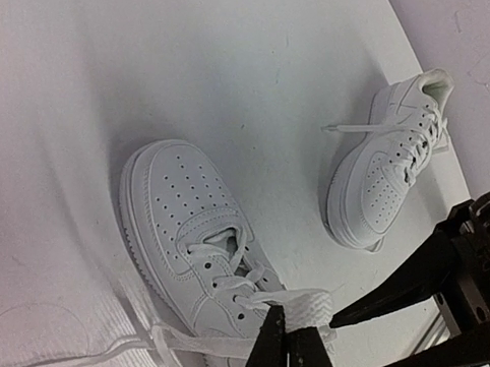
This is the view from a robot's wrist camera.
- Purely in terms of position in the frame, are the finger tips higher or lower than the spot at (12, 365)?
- Higher.
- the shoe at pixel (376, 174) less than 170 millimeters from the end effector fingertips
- No.
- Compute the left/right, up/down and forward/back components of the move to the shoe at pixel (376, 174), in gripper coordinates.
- Right: 92 millimeters, down: 108 millimeters, forward: 259 millimeters.
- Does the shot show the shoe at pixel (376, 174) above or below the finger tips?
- Above.
